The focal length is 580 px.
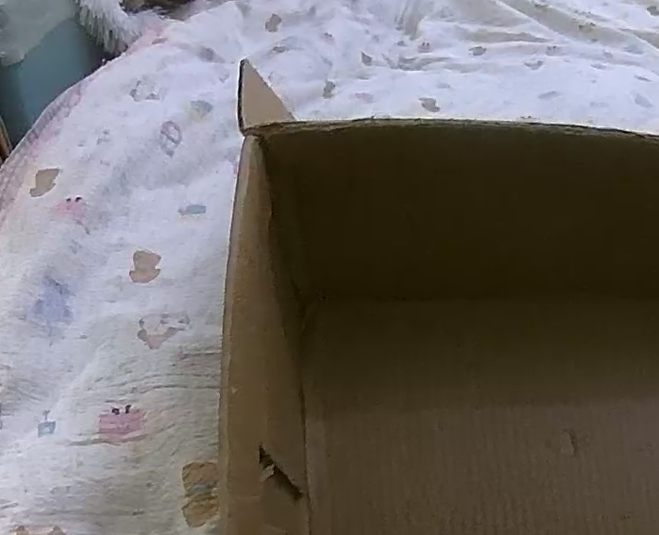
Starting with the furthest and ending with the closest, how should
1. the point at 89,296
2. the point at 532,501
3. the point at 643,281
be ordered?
the point at 89,296, the point at 643,281, the point at 532,501

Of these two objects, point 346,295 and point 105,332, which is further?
point 105,332

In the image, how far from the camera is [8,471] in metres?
0.229

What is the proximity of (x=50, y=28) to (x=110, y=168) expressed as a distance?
0.209 m

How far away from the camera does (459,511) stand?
0.647 ft

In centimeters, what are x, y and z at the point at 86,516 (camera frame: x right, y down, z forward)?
(-11.1, 9.8, 22.1)

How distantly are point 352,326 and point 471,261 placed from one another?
5.7 cm

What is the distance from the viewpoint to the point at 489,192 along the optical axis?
0.181 metres

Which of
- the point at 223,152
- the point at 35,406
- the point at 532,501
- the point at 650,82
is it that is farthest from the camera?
the point at 650,82

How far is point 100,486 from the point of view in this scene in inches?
9.09

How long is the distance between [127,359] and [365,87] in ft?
1.326

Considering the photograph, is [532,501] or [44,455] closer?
[532,501]

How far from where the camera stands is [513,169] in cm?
17.0

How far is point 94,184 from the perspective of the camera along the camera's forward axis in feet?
1.177

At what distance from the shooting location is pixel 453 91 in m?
0.581

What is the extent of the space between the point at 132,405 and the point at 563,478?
0.196m

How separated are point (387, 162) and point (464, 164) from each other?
0.023m

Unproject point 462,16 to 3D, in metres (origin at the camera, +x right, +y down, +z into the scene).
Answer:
(0.168, -0.378, 0.789)

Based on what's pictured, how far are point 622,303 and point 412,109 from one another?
342 millimetres

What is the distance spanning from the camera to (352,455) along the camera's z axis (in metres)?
0.213

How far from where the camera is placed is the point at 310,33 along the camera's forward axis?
0.714 m

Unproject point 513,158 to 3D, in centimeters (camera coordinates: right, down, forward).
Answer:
(5.2, -3.4, 16.6)

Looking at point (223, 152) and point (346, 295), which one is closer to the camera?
point (346, 295)
